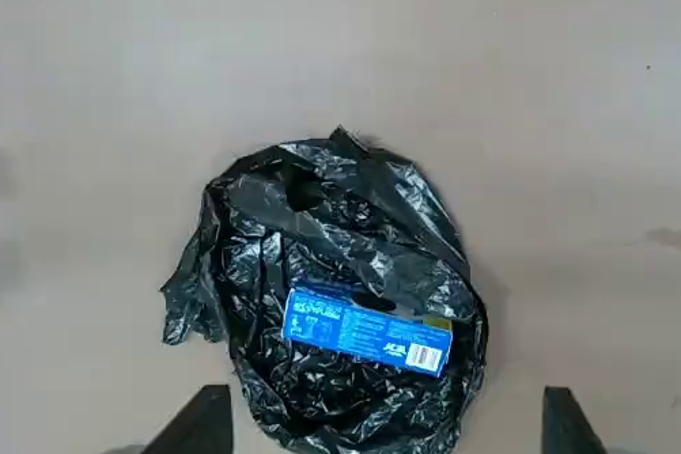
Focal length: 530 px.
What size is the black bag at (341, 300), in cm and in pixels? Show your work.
Physical span ≈ 36.8 cm
Edge pixels: (211, 182), (463, 411)
Span in pixels = √((463 - 211)² + (411 - 182)²) = 341 px
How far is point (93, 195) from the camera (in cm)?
59.0
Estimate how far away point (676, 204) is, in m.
0.590
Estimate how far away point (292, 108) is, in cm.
57.0
